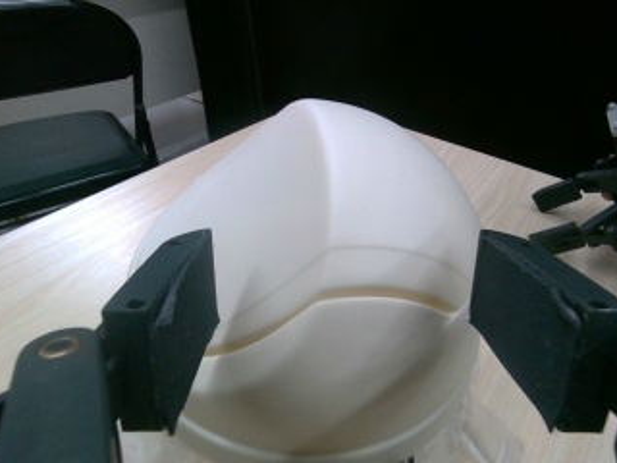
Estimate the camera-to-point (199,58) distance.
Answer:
Approx. 140.9 centimeters.
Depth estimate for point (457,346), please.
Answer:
Approx. 11.8 centimeters.
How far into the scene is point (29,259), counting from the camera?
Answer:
Approx. 36.4 centimeters.
